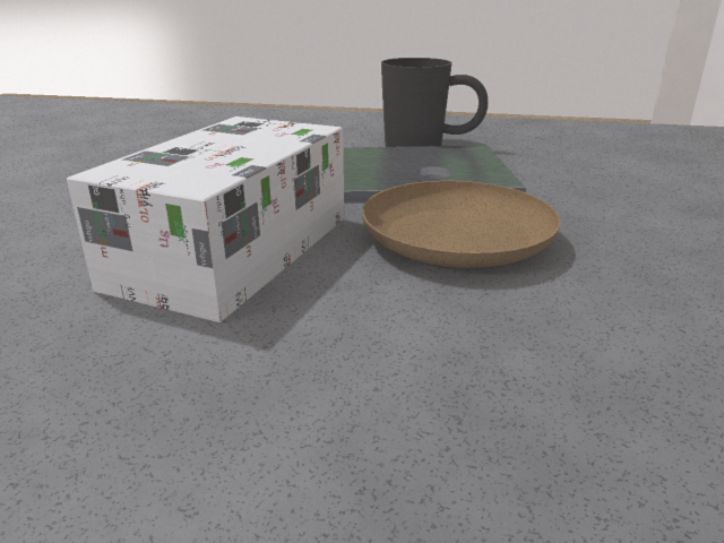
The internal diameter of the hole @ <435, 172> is 3 cm.
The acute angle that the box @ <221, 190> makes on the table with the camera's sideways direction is 67°.
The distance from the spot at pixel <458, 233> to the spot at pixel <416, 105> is 22 cm.
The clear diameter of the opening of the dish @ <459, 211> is 13 cm.
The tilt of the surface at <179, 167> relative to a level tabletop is 0°.
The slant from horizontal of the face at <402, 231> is 0°.
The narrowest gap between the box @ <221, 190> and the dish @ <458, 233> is 2 cm.
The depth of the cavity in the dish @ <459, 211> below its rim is 2 cm.
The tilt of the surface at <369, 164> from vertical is 90°.
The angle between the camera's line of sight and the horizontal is 27°.
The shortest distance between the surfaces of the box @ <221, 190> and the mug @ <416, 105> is 19 cm.
